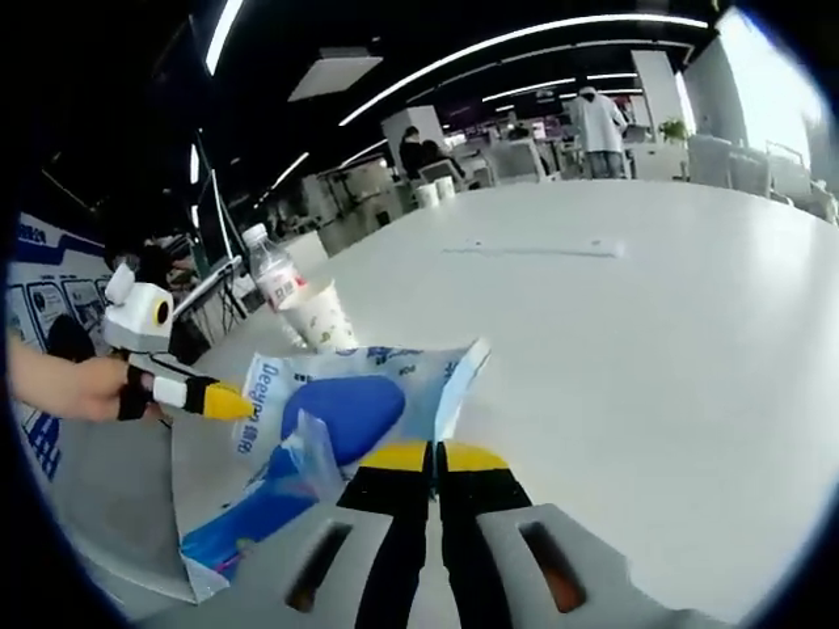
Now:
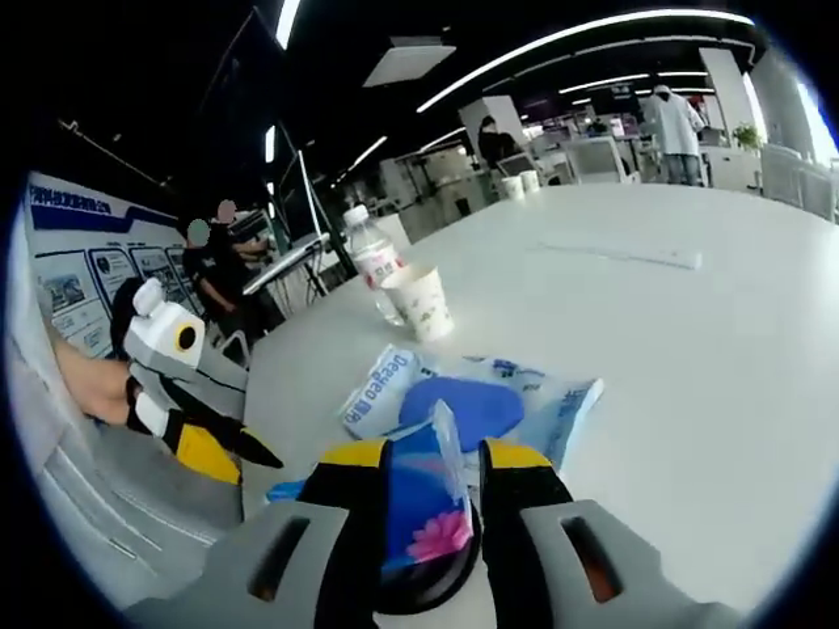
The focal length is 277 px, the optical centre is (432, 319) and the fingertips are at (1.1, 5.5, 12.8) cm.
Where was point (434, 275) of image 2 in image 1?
[331, 290]
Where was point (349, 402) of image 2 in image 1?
[239, 432]
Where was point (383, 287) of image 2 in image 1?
[281, 309]
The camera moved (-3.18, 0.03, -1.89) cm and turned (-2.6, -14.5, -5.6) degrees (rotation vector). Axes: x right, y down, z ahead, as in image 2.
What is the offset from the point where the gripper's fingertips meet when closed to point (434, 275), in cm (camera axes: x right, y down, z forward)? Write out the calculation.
In image 1: (331, 290)
Lens distortion: too large to triangulate
Estimated depth: about 30.1 cm
Right of the camera = (x - centre x) * depth / focal length = (434 - 432) * 30.1 / 277 = 0.2 cm
Down from the camera = (y - centre y) * depth / focal length = (275 - 319) * 30.1 / 277 = -4.8 cm
Offset = (right, down, depth) - fingertips = (0.2, -4.8, 30.1) - (1.1, 5.5, 12.8) = (-0.9, -10.3, 17.3) cm
Between the fingers? no
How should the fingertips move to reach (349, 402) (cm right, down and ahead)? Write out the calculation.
In image 1: (239, 432)
Lens distortion: too large to triangulate
Estimated depth: about 26.9 cm
Right of the camera: about -8.6 cm
Down from the camera: about 8.6 cm
Offset = (right, down, depth) - fingertips = (-8.6, 8.6, 26.9) - (1.1, 5.5, 12.8) = (-9.7, 3.1, 14.1) cm
Between the fingers? no
